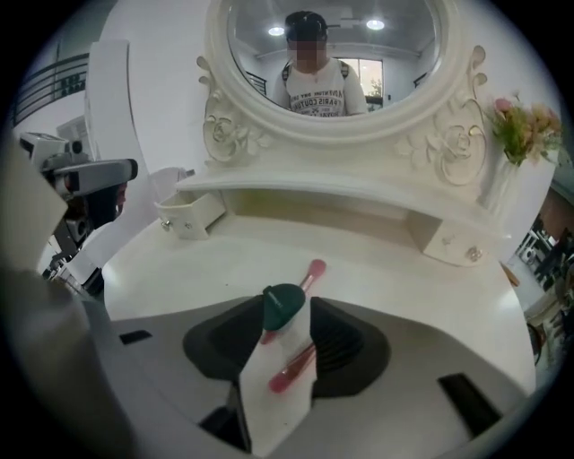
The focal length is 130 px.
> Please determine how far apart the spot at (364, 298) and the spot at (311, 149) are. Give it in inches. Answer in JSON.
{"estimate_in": 10.6}
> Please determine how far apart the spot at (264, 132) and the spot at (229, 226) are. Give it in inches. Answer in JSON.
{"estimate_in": 8.6}
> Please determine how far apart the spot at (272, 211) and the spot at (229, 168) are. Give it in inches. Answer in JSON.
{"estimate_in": 6.8}
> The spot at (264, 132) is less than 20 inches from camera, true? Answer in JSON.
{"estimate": true}
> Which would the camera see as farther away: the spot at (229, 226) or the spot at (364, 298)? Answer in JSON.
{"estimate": "spot at (229, 226)"}
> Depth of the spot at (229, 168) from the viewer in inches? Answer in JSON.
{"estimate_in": 12.9}
